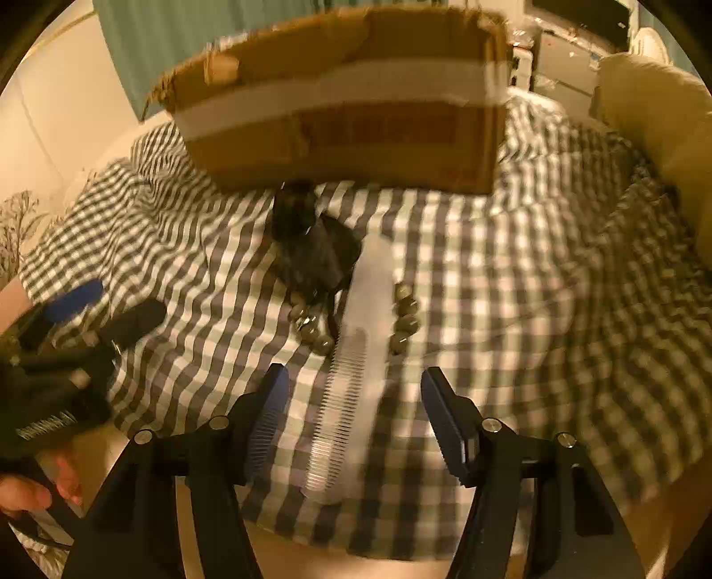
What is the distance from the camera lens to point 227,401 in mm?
142

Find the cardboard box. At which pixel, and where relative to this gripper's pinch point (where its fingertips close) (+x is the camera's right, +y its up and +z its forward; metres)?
(347, 103), offset (-0.006, 0.164, 0.019)

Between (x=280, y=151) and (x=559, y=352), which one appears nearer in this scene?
(x=559, y=352)

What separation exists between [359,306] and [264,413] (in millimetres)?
87

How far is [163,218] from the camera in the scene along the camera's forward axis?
9.05 inches

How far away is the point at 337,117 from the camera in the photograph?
0.160 metres

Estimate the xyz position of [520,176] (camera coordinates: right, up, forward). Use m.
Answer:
(0.155, 0.113, 0.204)

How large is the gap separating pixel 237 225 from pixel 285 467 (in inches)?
7.21

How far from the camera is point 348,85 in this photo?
135 mm

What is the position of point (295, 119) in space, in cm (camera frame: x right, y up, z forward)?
(-4.3, 12.8, 16.4)

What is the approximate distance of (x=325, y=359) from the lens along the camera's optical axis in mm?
156

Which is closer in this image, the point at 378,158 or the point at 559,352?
the point at 559,352

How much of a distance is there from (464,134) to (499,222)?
74 millimetres

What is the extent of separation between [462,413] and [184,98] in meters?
0.266

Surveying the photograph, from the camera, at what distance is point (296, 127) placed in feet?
0.560

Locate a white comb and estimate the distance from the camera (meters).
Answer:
(356, 356), 0.143 meters

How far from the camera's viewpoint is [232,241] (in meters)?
0.199

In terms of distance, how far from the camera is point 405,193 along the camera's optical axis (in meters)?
0.209

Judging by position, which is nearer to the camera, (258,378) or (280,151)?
(258,378)
